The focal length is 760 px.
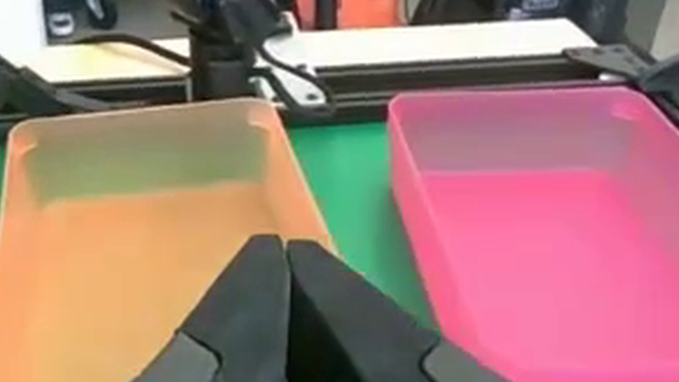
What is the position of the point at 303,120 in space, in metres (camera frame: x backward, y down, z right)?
(-0.643, -0.060, -0.032)

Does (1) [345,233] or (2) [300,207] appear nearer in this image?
(2) [300,207]

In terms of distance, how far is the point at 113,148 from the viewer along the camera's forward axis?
0.53 metres

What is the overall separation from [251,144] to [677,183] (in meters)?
0.29

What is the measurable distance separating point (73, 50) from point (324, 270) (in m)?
0.71

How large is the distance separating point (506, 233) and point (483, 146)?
2.86 inches

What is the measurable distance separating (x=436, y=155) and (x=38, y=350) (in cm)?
31.6

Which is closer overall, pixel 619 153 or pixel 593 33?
pixel 619 153

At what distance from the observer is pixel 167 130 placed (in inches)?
20.93

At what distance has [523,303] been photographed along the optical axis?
0.49 meters

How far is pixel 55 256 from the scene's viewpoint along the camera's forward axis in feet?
1.61

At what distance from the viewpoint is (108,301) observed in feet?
1.52

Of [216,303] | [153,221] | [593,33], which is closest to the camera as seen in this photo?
[216,303]

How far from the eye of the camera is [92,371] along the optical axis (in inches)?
16.47

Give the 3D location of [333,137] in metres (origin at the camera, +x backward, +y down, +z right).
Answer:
(-0.638, -0.045, -0.007)

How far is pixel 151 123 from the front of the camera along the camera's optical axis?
1.724ft

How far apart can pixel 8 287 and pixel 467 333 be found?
0.799 feet

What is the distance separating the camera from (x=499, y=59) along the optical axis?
29.10 inches

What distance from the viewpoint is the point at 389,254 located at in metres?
0.52

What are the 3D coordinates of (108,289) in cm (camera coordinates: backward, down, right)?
(-47.1, 6.3, -14.7)

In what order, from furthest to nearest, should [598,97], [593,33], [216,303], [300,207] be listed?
[593,33] → [598,97] → [300,207] → [216,303]

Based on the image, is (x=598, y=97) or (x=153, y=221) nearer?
(x=153, y=221)

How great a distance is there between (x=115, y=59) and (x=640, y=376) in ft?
1.79
